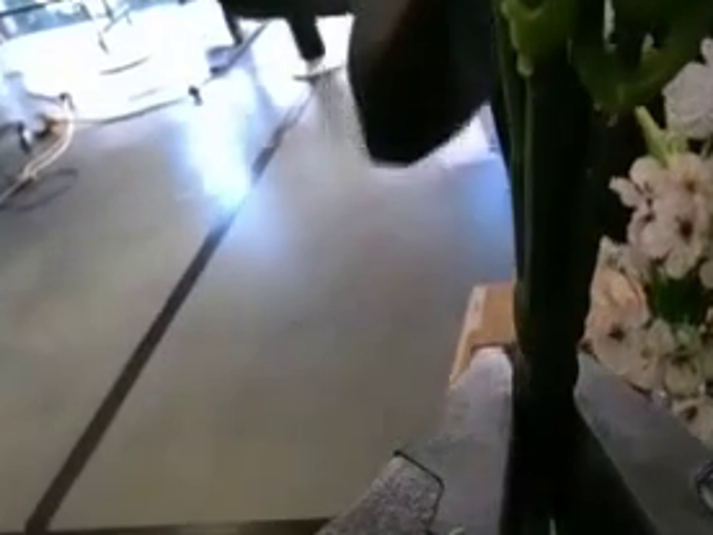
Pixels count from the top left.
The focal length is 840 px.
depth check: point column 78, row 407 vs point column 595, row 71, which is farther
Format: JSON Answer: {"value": "point column 78, row 407"}
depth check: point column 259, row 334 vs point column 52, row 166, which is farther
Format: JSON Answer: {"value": "point column 52, row 166"}
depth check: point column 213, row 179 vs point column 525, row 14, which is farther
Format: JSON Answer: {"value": "point column 213, row 179"}
